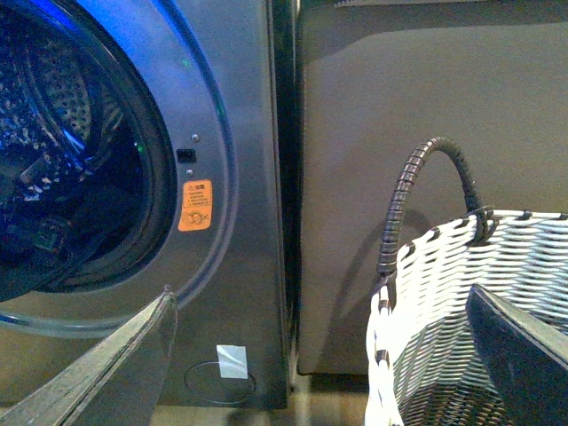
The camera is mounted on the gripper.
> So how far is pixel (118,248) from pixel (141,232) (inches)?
approximately 1.7 inches
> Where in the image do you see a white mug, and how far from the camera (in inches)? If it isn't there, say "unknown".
unknown
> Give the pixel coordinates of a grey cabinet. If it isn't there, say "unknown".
(426,106)
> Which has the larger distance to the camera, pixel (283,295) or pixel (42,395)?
pixel (283,295)
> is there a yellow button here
nope
